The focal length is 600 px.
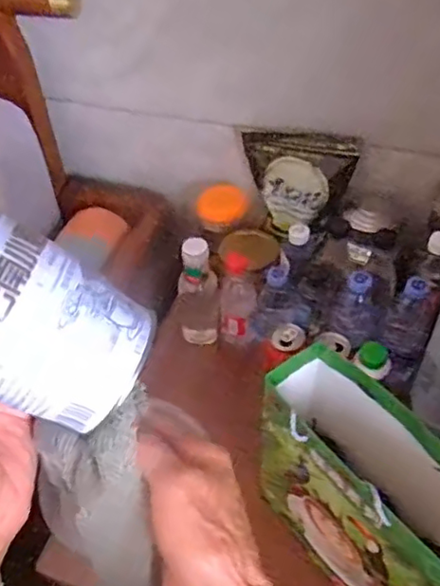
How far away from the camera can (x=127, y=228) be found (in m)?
1.145

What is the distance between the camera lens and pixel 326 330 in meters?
0.898

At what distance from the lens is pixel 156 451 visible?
0.282 meters

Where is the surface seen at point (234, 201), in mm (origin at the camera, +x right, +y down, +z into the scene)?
(25, -163, 1103)

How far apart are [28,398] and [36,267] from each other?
2.39 inches

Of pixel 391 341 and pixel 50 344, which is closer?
pixel 50 344

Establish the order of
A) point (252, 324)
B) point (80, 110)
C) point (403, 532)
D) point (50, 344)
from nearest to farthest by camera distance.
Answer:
1. point (50, 344)
2. point (403, 532)
3. point (252, 324)
4. point (80, 110)

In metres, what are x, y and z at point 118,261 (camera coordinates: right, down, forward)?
(-0.191, -0.059, 1.124)

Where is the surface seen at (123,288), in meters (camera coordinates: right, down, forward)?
(-0.179, -0.007, 1.108)

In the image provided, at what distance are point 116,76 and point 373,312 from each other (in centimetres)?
62.4

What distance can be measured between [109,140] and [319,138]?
1.330 ft

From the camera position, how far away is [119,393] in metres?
0.278

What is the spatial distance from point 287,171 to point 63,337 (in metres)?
0.823

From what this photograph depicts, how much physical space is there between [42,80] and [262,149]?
0.422 metres

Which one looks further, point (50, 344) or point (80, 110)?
point (80, 110)

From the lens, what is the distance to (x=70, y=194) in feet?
3.934

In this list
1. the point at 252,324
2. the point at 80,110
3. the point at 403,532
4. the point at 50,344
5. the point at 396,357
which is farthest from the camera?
the point at 80,110

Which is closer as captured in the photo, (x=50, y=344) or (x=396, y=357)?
(x=50, y=344)

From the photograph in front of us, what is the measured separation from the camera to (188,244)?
0.937 metres

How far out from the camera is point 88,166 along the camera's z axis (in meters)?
1.185

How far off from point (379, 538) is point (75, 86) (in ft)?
3.008

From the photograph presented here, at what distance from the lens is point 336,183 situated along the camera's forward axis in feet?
3.295

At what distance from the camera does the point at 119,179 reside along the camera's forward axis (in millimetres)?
1193
